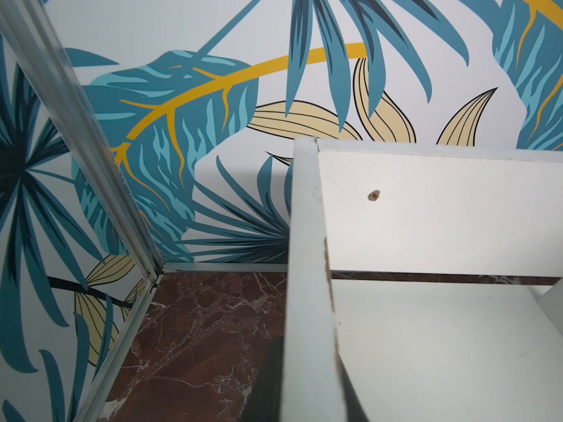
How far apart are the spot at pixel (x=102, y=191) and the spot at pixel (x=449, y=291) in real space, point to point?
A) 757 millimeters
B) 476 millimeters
B) 476 millimeters
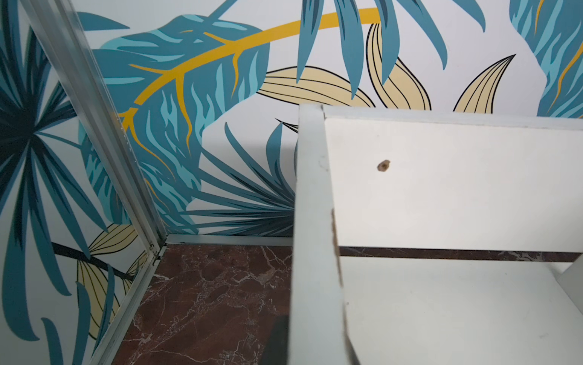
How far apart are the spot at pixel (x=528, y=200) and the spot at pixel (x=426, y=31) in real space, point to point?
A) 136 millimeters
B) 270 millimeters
B) 270 millimeters
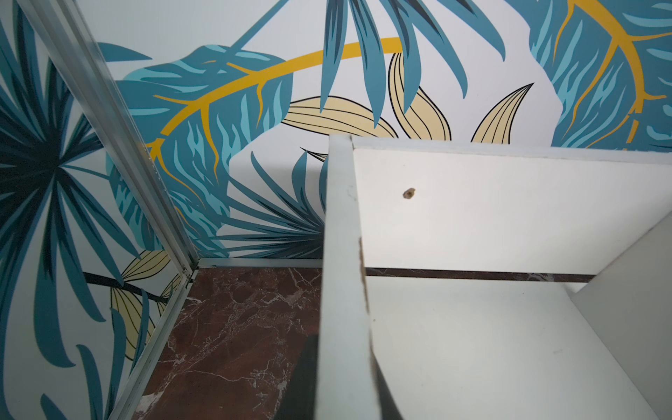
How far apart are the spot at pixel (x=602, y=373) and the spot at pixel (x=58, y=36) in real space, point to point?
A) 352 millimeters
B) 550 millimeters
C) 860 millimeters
B) 550 millimeters
